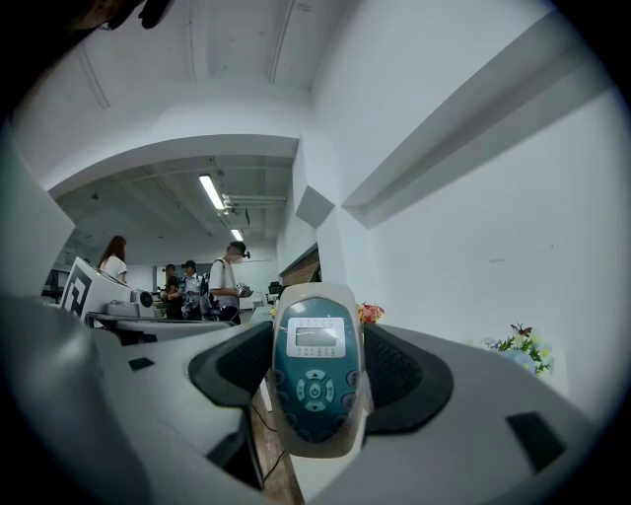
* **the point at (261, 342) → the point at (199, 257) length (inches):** 228.6
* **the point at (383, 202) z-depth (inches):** 28.6
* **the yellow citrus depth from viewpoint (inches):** No yellow citrus in view.
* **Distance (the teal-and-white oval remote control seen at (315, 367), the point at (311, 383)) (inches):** 0.4
